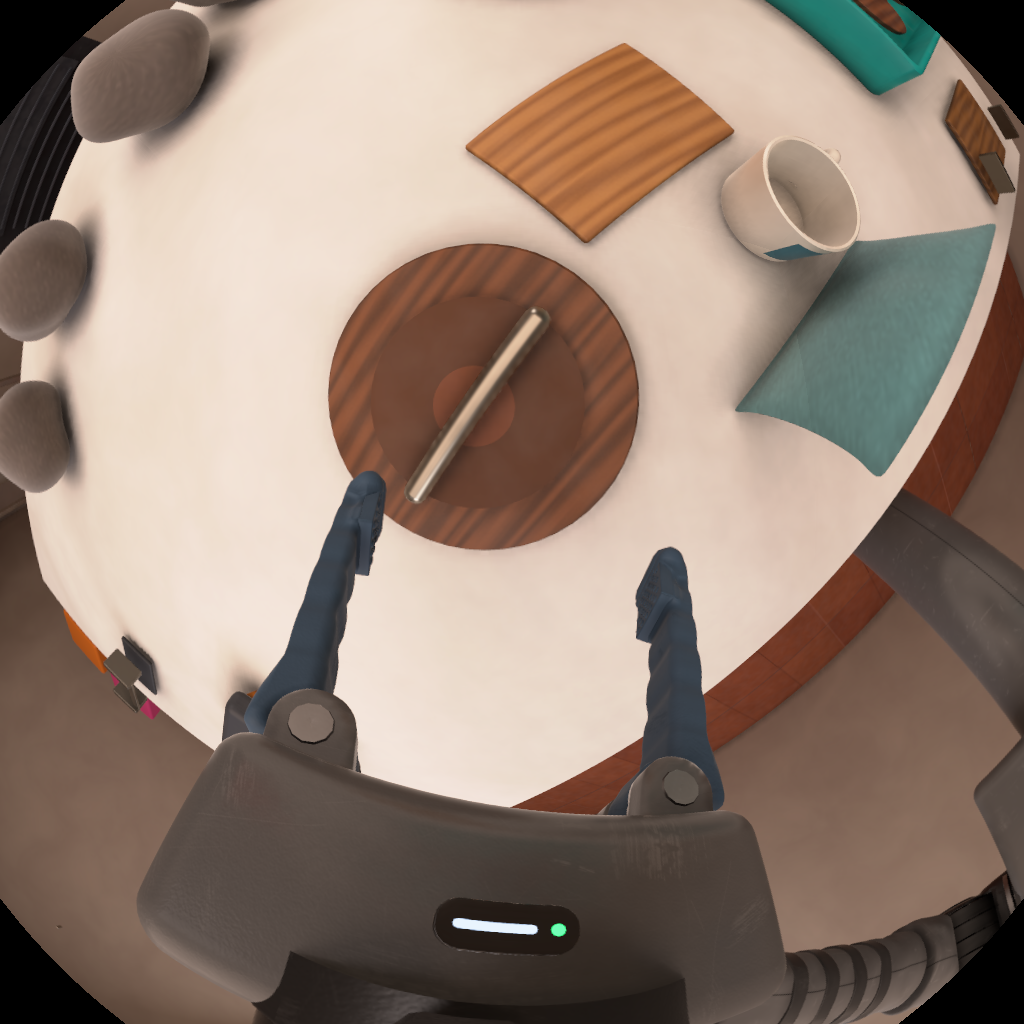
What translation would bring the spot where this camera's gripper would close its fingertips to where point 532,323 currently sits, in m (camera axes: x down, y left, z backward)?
(-0.125, -0.010, -0.036)

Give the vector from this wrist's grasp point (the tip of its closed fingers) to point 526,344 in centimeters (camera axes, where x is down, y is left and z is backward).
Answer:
(-11.4, -0.6, -4.2)

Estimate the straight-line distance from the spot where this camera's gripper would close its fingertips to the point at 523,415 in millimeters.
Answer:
109

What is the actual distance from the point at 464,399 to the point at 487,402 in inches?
0.58

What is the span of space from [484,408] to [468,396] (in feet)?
0.042

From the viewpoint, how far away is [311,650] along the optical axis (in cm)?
7.8

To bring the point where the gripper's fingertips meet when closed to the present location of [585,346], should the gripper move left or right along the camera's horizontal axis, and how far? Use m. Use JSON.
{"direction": "right", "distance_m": 0.046}

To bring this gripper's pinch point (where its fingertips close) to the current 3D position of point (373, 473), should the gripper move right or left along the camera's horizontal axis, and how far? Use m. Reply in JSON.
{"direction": "left", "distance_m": 0.062}

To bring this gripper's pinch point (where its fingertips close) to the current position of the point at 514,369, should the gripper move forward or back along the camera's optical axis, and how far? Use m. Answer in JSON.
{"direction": "forward", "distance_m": 0.052}

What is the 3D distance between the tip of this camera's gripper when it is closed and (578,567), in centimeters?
16.4

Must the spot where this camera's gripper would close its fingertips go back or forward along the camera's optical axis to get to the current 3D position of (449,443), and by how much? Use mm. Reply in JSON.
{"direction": "forward", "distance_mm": 70}

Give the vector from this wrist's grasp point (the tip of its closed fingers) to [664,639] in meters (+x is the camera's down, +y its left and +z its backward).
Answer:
(0.032, -0.051, 0.052)

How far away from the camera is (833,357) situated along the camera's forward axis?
16.5cm

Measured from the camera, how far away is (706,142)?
16.8 cm

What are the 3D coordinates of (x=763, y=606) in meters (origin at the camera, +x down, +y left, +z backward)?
(0.099, -0.264, -0.338)

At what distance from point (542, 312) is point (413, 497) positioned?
0.490 ft

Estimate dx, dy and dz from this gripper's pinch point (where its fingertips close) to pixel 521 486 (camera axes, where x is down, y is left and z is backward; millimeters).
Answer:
(-31, -4, -98)

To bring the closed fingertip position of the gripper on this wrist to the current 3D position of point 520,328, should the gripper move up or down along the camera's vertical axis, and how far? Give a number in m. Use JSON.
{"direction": "up", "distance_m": 0.123}

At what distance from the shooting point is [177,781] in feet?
3.588

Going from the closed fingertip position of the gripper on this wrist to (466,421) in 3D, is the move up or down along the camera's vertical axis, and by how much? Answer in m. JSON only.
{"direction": "up", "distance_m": 0.070}
